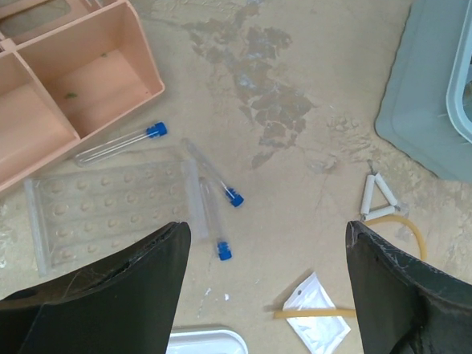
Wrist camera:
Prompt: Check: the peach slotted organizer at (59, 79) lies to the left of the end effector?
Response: yes

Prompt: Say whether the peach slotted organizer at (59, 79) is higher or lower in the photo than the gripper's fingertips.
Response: In the photo, the peach slotted organizer at (59, 79) appears higher than the gripper's fingertips.

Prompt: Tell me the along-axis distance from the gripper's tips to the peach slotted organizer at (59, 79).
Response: 18.0 centimetres in the pointing direction.

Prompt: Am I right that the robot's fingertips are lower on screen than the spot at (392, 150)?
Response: Yes.

